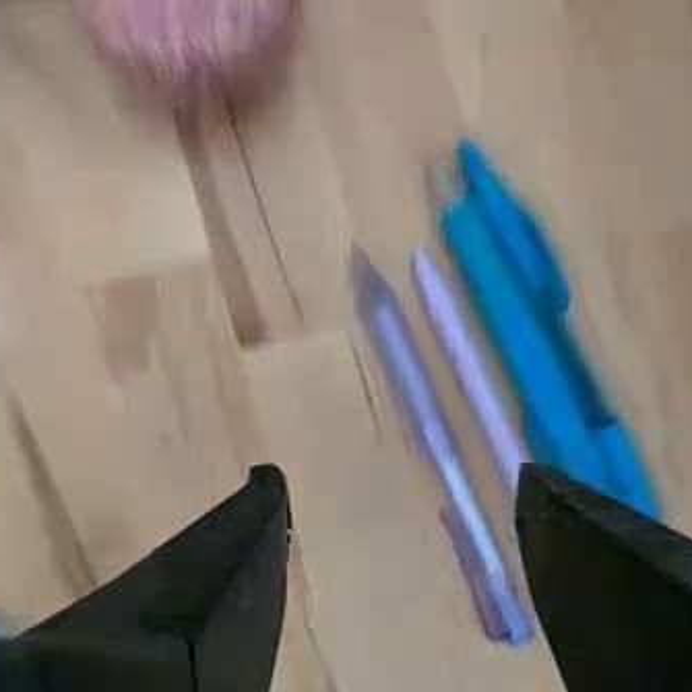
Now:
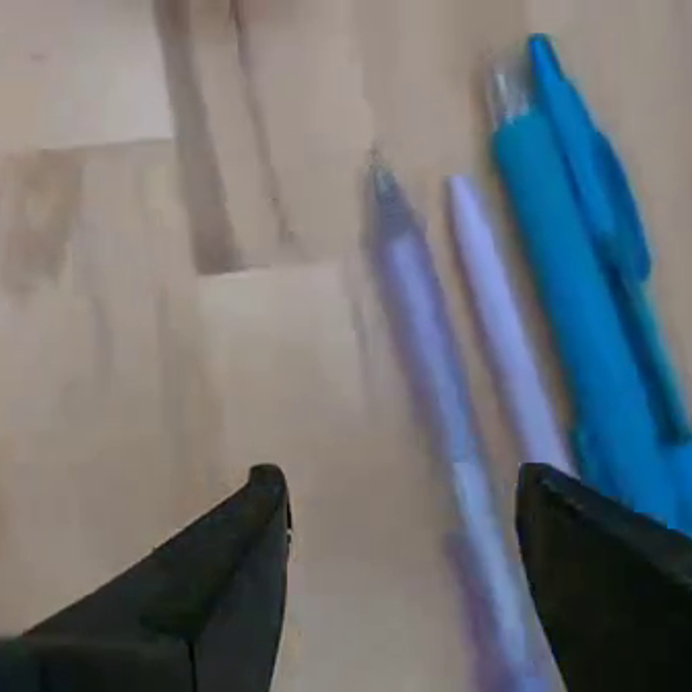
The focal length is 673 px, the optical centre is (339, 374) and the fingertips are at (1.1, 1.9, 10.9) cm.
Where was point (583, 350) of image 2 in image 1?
[523, 370]
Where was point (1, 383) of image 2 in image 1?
[117, 441]
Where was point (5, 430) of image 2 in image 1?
[123, 473]
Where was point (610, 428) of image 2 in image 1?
[549, 423]
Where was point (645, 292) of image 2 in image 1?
[568, 319]
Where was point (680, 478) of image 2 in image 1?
[606, 450]
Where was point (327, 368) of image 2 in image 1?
[340, 404]
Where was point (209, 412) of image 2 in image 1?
[260, 445]
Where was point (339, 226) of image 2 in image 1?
[338, 300]
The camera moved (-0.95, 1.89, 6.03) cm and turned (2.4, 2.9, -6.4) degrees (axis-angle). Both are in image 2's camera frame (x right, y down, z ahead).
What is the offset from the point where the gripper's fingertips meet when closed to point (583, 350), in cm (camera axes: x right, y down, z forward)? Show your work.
Same point in image 1: (523, 370)
Lens distortion: small
Corrected for the turn = (523, 370) rotated by (-2.4, -2.9, 6.4) degrees = (485, 416)
Disparity in x = 485 - 583 = -98 px
Pixels from centre = 485 - 339 = 146 px
Depth = (focal length * move right - pixels from centre * move ahead) / disparity = (673 * (-0.95) - 146 * 6.03) / (-98) = (-639.35 - 880.38) / (-98) = -1519.73 / (-98) = 15.5 cm
Right of the camera = (x - centre x) * depth / focal length = (583 - 339) * 15.5 / 673 = 5.6 cm
Down from the camera = (y - centre y) * depth / focal length = (350 - 374) * 15.5 / 673 = -0.6 cm
Offset = (right, down, depth) - fingertips = (5.6, -0.6, 15.5) - (1.1, 1.9, 10.9) = (4.5, -2.5, 4.6) cm
Would the fingertips close on that exact spot? no
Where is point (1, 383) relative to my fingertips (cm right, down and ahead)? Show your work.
Same point in image 1: (117, 441)
Lens distortion: small
Corrected for the turn = (117, 441) rotated by (-2.4, -2.9, 6.4) degrees = (70, 443)
Disparity in x = 70 - 1 = 69 px
Pixels from centre = 70 - 339 = -269 px
Depth = (focal length * move right - pixels from centre * move ahead) / disparity = (673 * (-0.95) - (-269) * 6.03) / 69 = (-639.35 - (-1622.07)) / 69 = 982.72 / 69 = 14.2 cm
Right of the camera = (x - centre x) * depth / focal length = (1 - 339) * 14.2 / 673 = -7.1 cm
Down from the camera = (y - centre y) * depth / focal length = (383 - 374) * 14.2 / 673 = 0.2 cm
Offset = (right, down, depth) - fingertips = (-7.1, 0.2, 14.2) - (1.1, 1.9, 10.9) = (-8.2, -1.7, 3.3) cm
Would the fingertips close on that exact spot? no
